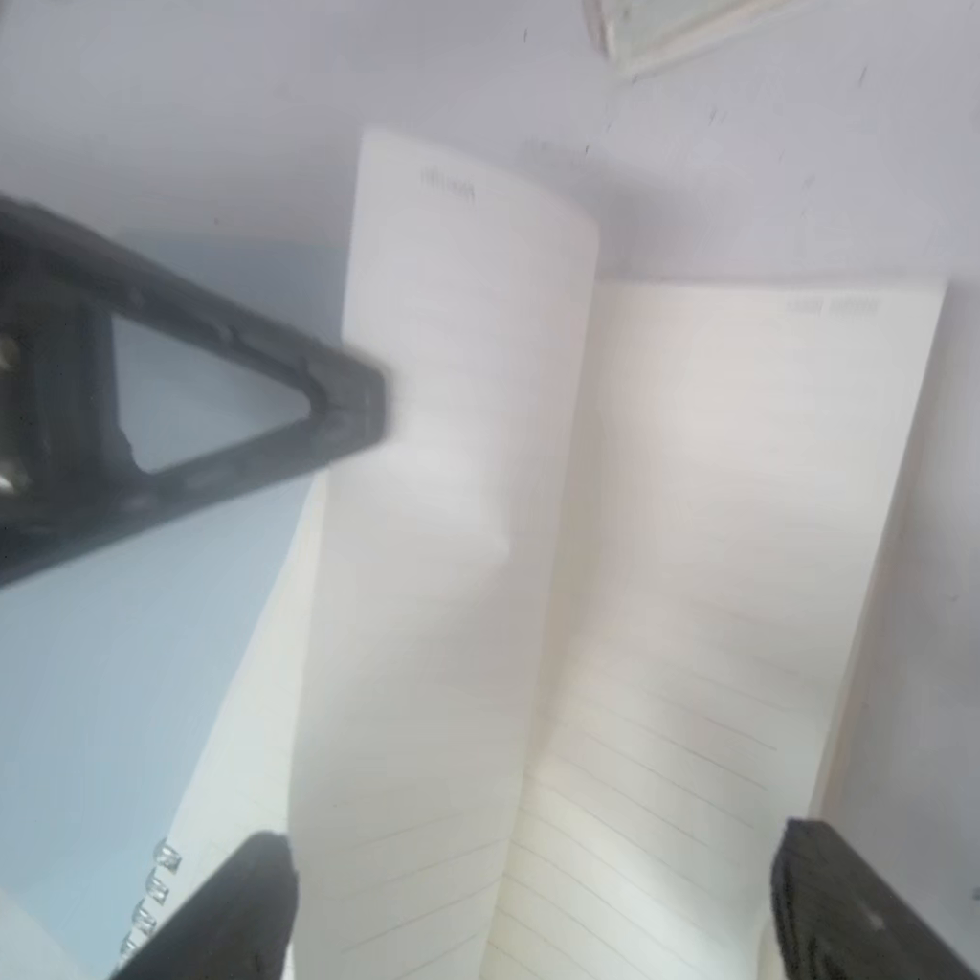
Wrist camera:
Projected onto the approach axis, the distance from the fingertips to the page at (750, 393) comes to 10.6 centimetres.
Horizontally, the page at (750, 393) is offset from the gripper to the right.
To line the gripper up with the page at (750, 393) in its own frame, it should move 7.4 centimetres to the right and 2.7 centimetres up.
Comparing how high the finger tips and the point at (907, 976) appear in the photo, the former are higher.
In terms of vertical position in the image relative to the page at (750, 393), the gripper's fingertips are further down.
